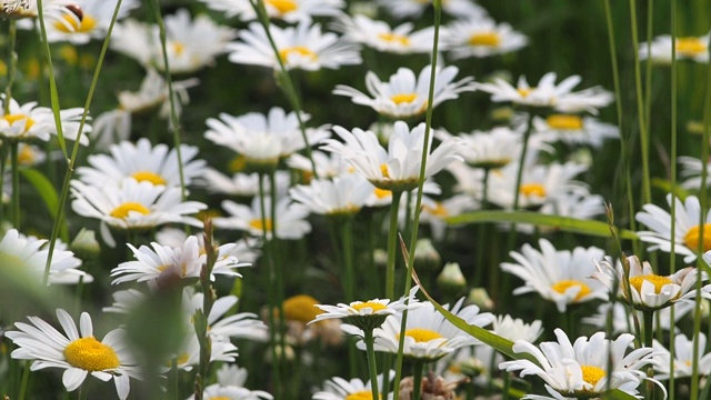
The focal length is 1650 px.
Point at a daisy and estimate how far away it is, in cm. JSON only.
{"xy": [392, 158], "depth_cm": 55.5}
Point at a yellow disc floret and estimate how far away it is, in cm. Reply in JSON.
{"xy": [91, 355], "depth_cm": 49.9}
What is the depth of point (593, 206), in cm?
76.5
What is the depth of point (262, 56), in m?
0.75
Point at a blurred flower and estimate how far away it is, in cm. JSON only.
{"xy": [407, 91], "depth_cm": 64.8}
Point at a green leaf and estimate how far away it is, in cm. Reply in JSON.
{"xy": [541, 222], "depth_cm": 60.9}
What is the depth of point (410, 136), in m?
0.58
